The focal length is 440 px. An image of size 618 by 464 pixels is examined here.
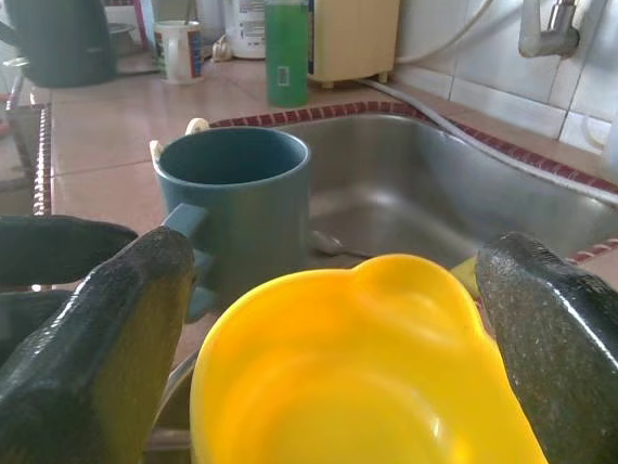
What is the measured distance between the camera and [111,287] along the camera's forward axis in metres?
0.069

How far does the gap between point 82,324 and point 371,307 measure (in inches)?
5.29

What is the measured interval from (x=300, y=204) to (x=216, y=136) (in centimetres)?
7.7

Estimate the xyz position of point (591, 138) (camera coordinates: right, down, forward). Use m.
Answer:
(0.328, -0.109, 0.500)

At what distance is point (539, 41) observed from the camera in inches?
18.40

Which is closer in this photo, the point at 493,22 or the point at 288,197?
the point at 288,197

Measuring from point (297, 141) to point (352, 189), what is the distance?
1.482 feet

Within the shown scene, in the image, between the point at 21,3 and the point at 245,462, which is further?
the point at 21,3

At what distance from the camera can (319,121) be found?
0.627 metres

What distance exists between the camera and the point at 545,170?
46.0cm

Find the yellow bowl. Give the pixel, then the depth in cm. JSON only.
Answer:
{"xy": [361, 382], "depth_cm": 17.4}

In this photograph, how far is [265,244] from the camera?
0.222 meters

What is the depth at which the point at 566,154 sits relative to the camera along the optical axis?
1.628ft

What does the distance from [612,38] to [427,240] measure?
0.312 m

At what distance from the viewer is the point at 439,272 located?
18.6 centimetres

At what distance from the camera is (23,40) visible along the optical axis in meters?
0.692

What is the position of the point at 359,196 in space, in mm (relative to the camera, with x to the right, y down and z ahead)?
(80, -56, 692)

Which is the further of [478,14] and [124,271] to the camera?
[478,14]
